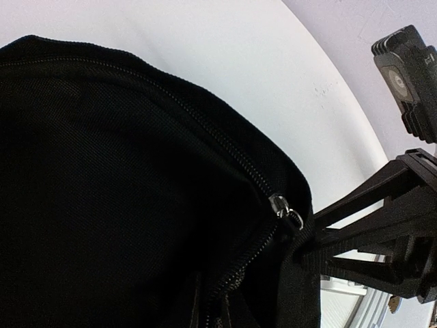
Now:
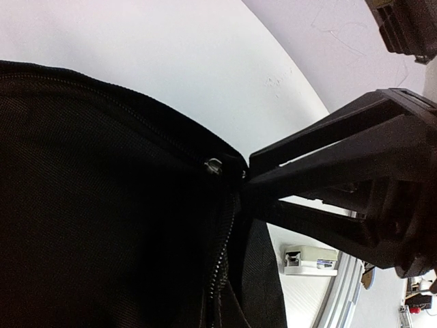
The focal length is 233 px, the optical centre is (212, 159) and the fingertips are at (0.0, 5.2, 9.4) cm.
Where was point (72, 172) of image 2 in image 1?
[119, 160]
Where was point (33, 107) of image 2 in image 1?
[85, 92]
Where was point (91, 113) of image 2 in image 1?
[144, 104]
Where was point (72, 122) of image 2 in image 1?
[124, 111]
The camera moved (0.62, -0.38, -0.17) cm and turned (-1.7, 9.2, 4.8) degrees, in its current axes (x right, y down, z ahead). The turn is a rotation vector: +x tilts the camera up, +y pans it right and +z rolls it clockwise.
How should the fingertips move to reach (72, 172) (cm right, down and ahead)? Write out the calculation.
Match in image 1: (119, 160)
Lens distortion: too large to triangulate
Depth by eye ≈ 11.0 cm
Right of the camera ≈ -7.6 cm
Down from the camera ≈ 0.7 cm
Offset = (right, down, depth) - fingertips = (-7.6, 0.7, 11.0) - (0.0, 5.2, 9.4) = (-7.6, -4.5, 1.6) cm
Between the fingers? no
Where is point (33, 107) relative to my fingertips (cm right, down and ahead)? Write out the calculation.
Match in image 1: (85, 92)
Lens distortion: too large to triangulate
Depth by eye ≈ 8.8 cm
Right of the camera ≈ -8.7 cm
Down from the camera ≈ -2.5 cm
Offset = (right, down, depth) - fingertips = (-8.7, -2.5, 8.8) - (0.0, 5.2, 9.4) = (-8.7, -7.7, -0.6) cm
Between the fingers? no
